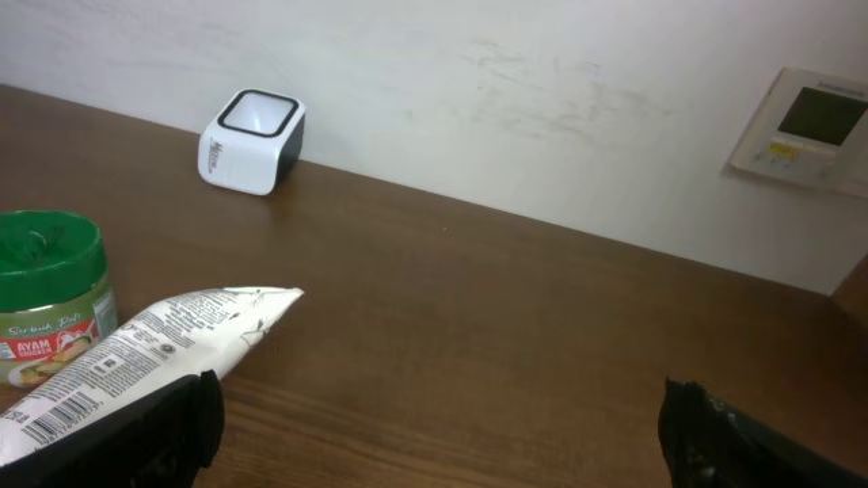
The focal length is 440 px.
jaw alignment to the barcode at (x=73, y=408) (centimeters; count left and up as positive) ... (+16.5, -8.3)
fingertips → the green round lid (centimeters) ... 24.4
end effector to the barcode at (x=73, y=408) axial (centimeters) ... 7.9
